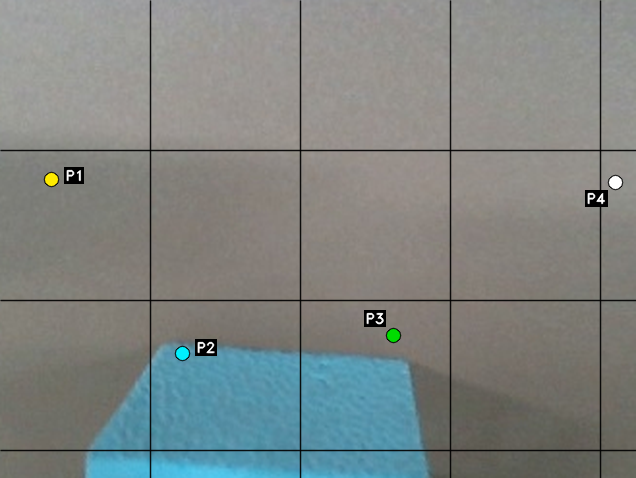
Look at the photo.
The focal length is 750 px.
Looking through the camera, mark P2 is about 17.0 cm away.
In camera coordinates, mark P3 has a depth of 17.1 cm.
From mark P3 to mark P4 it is 5.8 cm.
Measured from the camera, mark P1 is 16.8 cm away.
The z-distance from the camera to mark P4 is 16.0 cm.
